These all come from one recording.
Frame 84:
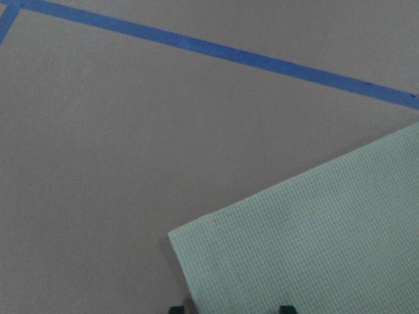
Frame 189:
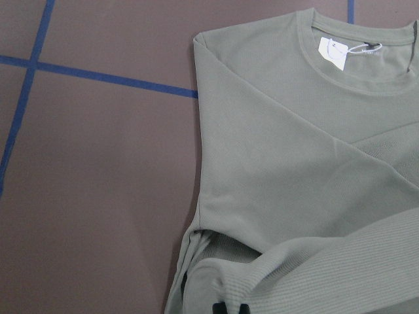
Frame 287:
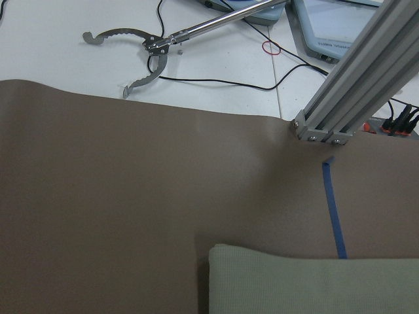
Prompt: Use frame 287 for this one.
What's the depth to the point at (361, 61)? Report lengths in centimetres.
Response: 27.6 cm.

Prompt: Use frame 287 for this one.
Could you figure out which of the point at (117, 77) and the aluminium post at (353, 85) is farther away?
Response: The point at (117, 77).

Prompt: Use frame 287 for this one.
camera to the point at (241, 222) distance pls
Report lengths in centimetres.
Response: 31.3 cm.

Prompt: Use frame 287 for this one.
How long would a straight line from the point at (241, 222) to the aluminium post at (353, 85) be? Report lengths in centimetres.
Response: 17.9 cm.

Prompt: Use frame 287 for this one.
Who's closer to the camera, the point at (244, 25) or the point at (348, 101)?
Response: The point at (348, 101).

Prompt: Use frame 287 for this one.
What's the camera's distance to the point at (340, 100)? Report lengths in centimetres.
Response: 32.5 cm.

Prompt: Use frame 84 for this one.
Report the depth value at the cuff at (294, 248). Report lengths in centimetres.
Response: 15.9 cm.

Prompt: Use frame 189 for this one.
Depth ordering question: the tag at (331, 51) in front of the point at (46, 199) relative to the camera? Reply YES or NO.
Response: NO.

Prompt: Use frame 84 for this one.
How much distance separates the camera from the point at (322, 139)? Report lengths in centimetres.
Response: 17.9 cm.

